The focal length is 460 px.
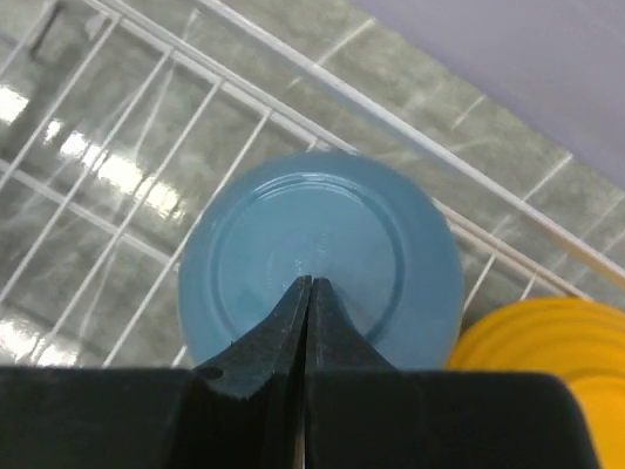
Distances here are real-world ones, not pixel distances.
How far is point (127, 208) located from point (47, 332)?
0.253 feet

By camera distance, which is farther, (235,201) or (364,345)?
(235,201)

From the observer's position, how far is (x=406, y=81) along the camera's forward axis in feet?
0.89

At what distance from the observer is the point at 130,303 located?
0.823 ft

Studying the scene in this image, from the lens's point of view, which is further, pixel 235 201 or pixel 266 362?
pixel 235 201

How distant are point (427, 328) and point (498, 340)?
0.232 feet

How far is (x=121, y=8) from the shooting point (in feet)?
0.81

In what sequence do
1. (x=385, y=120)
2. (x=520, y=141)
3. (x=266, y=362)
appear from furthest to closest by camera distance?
(x=520, y=141) → (x=385, y=120) → (x=266, y=362)

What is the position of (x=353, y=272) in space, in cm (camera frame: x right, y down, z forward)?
(1.4, 1.3, 15.6)

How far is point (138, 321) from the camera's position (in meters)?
0.25

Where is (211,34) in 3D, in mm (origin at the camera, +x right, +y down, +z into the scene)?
(-56, -111, 256)

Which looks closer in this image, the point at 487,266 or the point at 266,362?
the point at 266,362

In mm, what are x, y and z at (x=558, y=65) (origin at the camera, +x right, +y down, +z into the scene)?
(124, -85, 225)

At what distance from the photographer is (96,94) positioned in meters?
0.25

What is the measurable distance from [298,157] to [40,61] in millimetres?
167

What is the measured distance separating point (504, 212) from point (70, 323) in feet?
0.84

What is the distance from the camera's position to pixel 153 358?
252 mm

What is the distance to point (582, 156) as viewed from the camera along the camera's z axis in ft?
0.93

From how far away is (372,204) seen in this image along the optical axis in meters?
0.16

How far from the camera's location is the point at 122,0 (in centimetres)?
25.0

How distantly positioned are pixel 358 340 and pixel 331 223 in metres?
0.07

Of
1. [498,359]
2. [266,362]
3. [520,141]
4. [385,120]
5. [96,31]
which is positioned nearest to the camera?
[266,362]

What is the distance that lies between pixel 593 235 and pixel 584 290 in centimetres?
3.6
